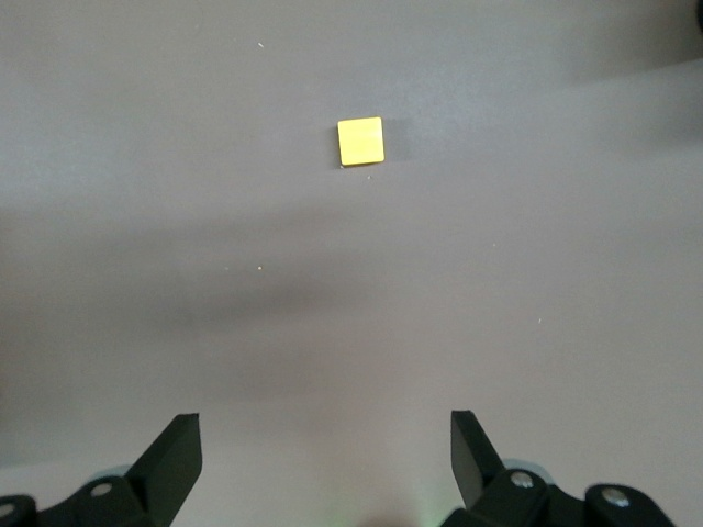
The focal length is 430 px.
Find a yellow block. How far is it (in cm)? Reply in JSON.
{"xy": [361, 139], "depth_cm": 48.8}
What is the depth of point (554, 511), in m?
0.098
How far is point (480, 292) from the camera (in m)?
0.575
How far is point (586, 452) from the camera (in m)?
0.636
